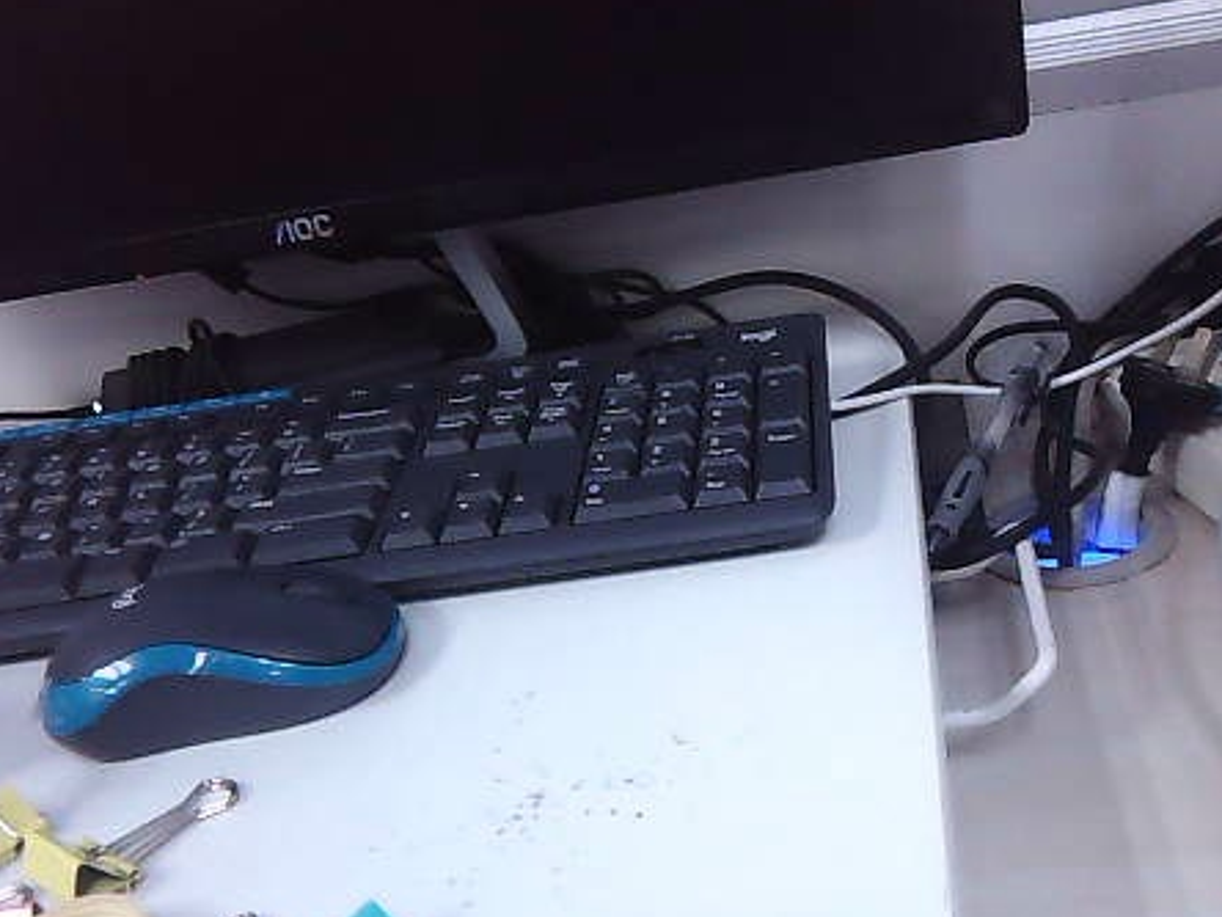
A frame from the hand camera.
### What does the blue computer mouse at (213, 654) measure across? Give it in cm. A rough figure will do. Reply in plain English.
Just about 5 centimeters.

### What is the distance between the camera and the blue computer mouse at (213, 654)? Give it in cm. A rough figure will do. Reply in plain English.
Somewhere near 34 centimeters.

